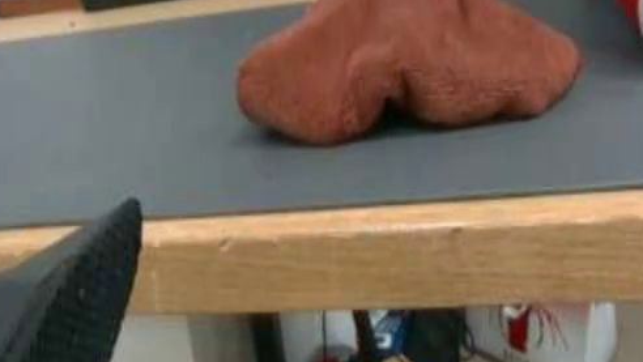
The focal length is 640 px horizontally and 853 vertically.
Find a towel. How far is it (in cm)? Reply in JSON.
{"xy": [409, 52], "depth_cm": 25.4}
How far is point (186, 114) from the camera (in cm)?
33.3
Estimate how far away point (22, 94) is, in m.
0.427
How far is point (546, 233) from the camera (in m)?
0.187
